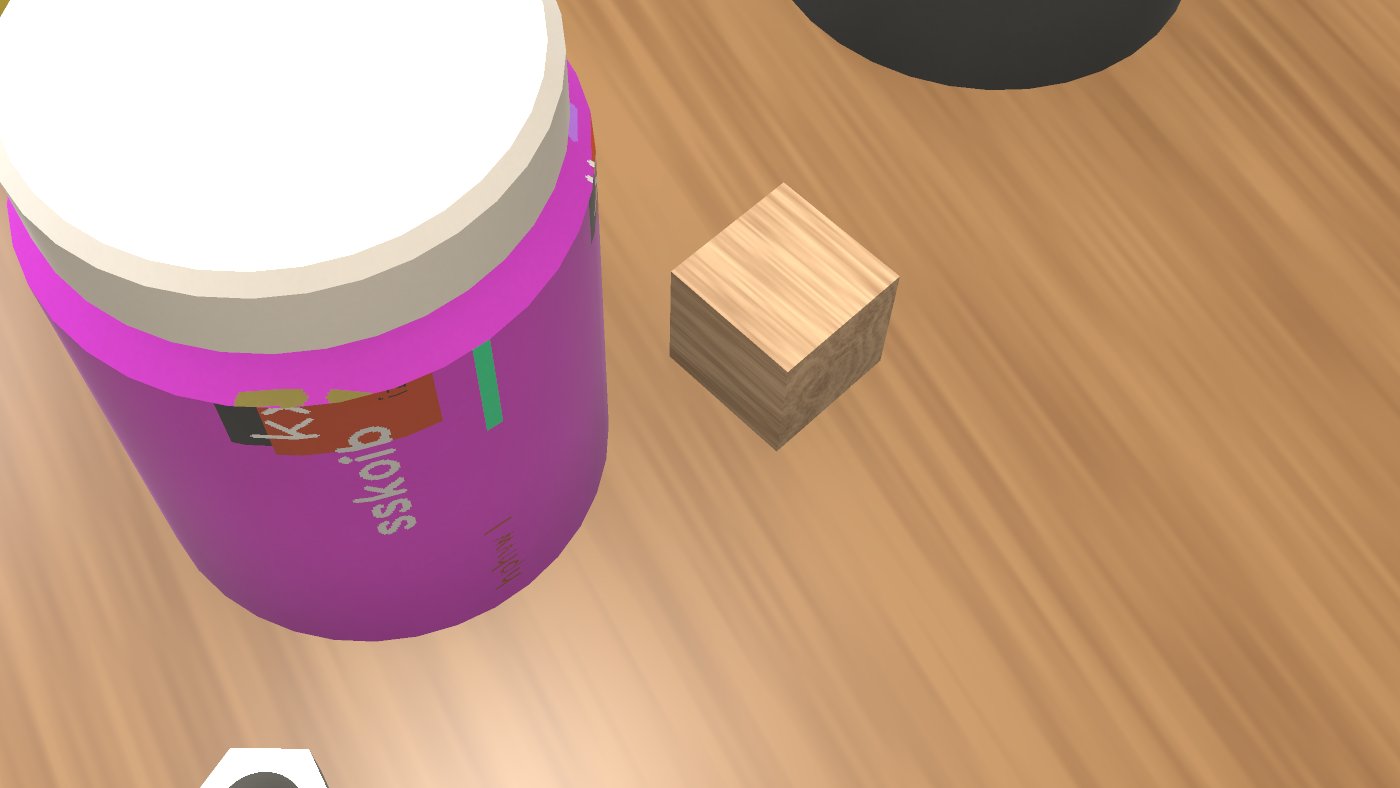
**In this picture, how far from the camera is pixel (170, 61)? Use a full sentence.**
Pixel (170, 61) sits 18.3 cm from the camera.

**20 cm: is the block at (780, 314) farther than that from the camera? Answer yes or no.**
yes

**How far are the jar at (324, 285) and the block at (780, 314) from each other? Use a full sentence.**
The distance separating the jar at (324, 285) and the block at (780, 314) is roughly 9.7 cm.

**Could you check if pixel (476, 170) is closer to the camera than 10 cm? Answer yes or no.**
no

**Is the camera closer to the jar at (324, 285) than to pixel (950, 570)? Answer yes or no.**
yes

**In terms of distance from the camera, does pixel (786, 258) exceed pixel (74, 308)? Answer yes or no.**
yes

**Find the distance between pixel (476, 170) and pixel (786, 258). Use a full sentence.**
Pixel (786, 258) lies at a distance from pixel (476, 170) of about 9.0 cm.

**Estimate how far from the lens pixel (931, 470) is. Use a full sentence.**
The z-distance from the camera to pixel (931, 470) is 26.9 cm.

